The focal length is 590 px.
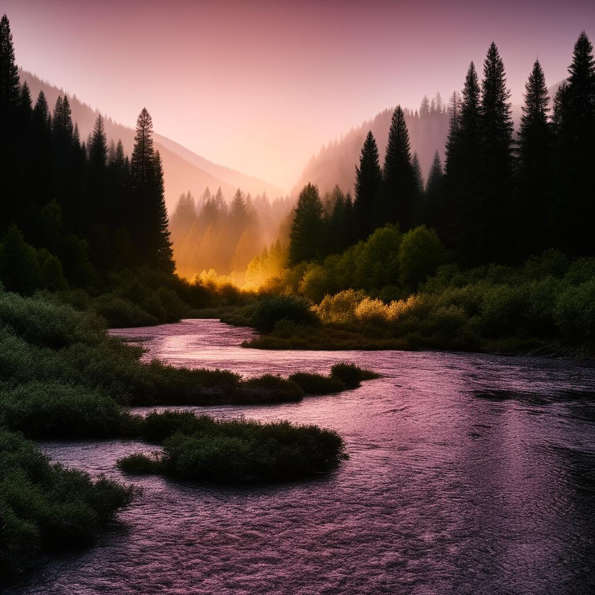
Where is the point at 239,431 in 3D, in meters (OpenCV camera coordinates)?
(-1.33, 3.05, 13.36)

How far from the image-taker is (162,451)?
12828mm

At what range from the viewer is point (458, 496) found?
11289 millimetres

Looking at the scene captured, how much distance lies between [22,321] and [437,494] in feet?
59.5

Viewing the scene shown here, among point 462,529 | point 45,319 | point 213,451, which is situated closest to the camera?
point 462,529

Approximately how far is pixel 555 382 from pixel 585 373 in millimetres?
3827

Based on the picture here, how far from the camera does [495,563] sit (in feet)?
27.7

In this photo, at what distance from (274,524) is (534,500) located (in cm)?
511

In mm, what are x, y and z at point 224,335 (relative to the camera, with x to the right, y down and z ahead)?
(-6395, 3337, 51469)

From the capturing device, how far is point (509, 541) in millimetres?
9203

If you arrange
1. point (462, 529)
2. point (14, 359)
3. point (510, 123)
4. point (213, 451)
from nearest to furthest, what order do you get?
point (462, 529)
point (213, 451)
point (14, 359)
point (510, 123)

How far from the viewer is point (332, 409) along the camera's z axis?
20.0 metres

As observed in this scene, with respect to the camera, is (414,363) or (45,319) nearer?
(45,319)

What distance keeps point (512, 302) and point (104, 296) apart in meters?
44.2

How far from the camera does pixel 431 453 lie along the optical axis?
14531 mm

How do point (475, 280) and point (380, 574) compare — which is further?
point (475, 280)

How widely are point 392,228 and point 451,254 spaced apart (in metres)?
12.1

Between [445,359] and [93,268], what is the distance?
55.9 metres

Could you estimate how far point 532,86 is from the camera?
2731 inches

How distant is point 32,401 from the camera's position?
14.8 meters

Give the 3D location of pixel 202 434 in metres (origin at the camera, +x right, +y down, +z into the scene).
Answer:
(-2.12, 3.05, 13.10)

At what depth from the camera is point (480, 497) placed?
11.3m

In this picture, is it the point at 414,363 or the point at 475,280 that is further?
the point at 475,280
